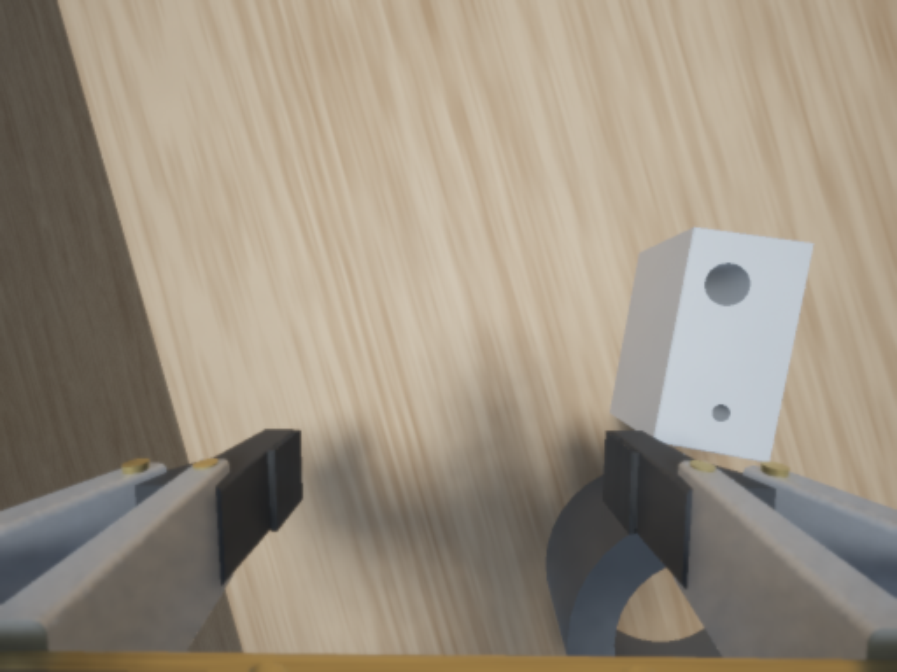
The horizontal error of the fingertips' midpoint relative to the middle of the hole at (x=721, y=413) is 0.101 m.
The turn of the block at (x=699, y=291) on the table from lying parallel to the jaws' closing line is 80 degrees.
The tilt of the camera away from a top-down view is 5 degrees.
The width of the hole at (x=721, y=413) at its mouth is 0.007 m.
